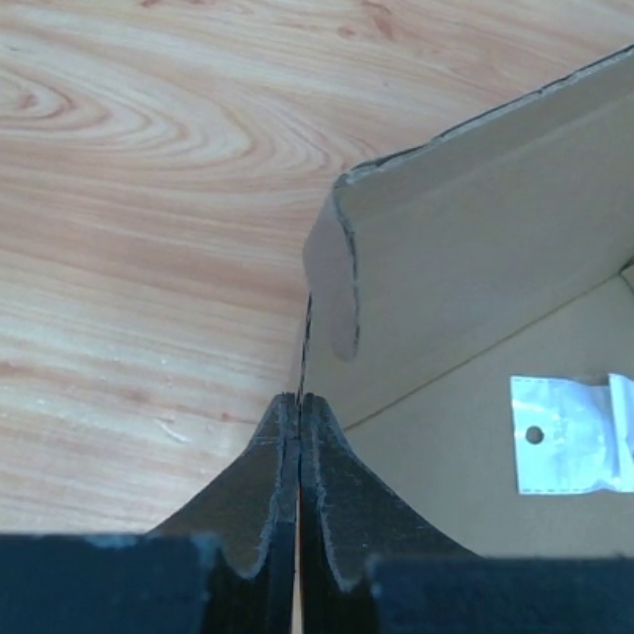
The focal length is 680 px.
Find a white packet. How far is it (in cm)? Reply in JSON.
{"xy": [574, 418], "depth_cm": 30.1}
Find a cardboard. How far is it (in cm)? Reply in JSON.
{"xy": [503, 245], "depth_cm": 18.6}
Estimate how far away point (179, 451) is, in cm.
28.3
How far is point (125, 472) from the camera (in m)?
0.279
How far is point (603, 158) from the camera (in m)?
0.170
